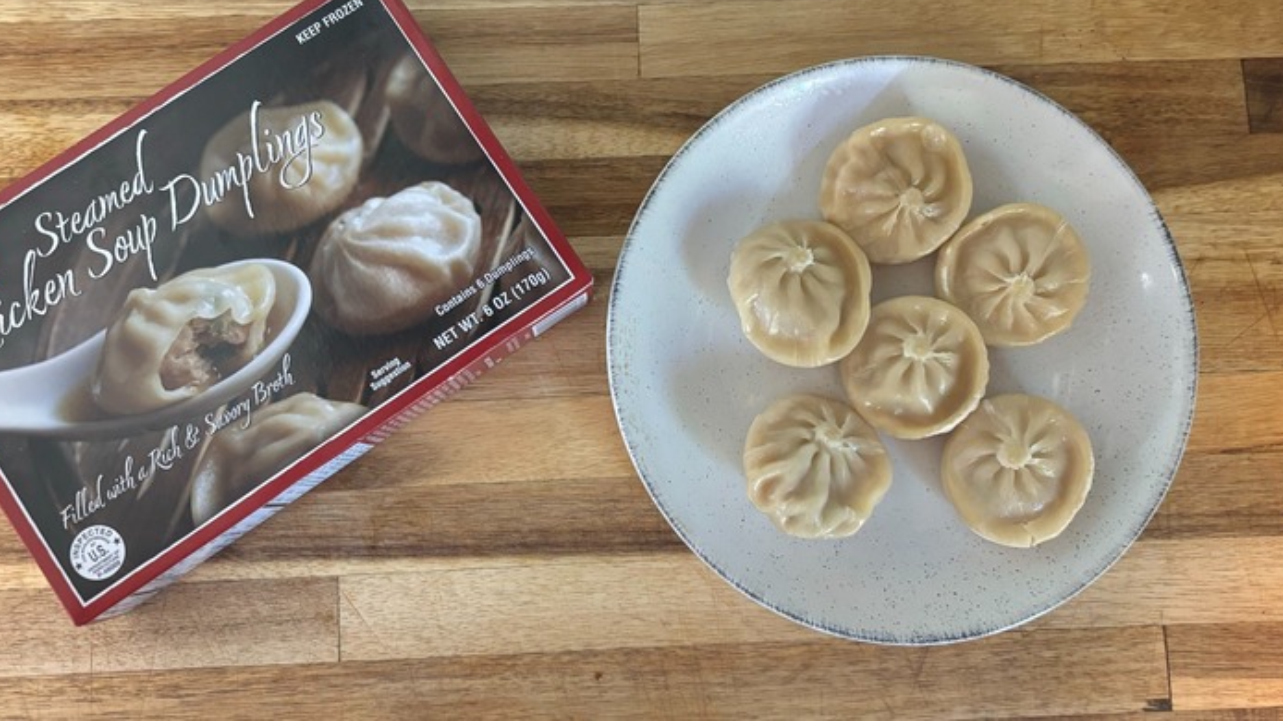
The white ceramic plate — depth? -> approximately 554 mm
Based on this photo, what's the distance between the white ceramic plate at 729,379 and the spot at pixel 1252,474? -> approximately 193 mm
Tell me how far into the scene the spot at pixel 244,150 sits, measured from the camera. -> approximately 542 mm
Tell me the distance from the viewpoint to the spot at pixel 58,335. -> approximately 529 mm
